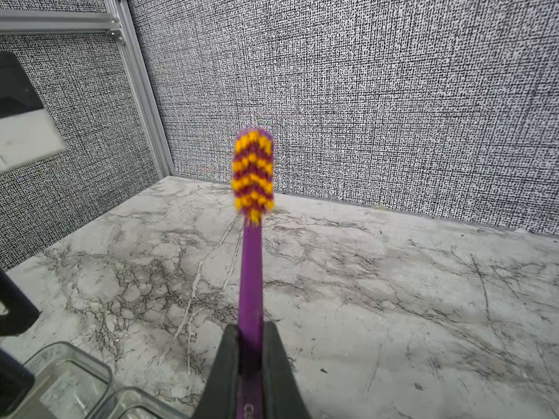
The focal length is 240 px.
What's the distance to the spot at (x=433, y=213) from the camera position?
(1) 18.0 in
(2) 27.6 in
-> (1) 18.0 in
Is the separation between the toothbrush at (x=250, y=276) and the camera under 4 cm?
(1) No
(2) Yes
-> (1) No
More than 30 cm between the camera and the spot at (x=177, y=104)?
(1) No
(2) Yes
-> (2) Yes
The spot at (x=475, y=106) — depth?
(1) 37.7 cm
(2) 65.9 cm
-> (1) 37.7 cm
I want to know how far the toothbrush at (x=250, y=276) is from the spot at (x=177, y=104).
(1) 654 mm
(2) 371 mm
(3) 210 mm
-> (1) 654 mm
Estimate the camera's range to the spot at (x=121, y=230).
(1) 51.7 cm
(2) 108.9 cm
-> (1) 51.7 cm
